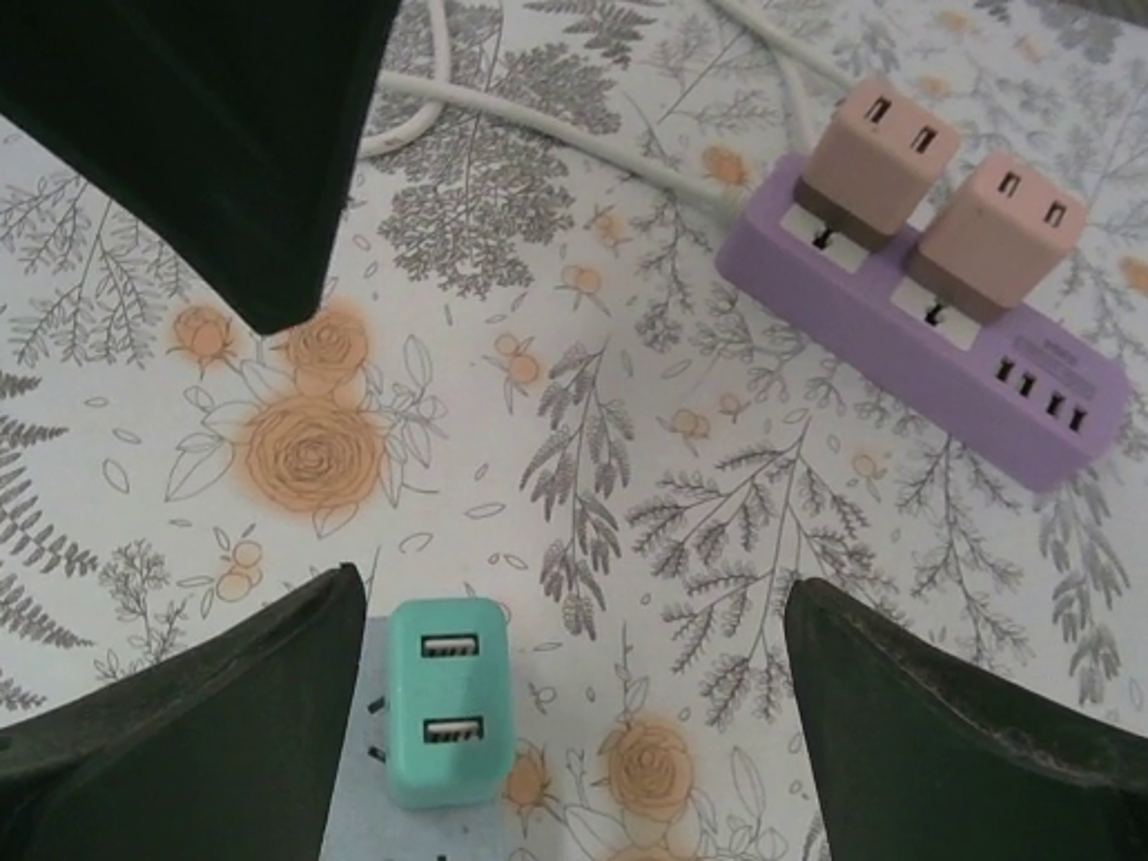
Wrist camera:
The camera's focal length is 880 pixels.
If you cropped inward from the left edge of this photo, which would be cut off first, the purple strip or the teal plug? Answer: the teal plug
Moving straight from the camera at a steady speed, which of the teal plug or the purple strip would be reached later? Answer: the purple strip
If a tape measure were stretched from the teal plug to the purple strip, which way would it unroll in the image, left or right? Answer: right
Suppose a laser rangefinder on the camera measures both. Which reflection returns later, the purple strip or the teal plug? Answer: the purple strip
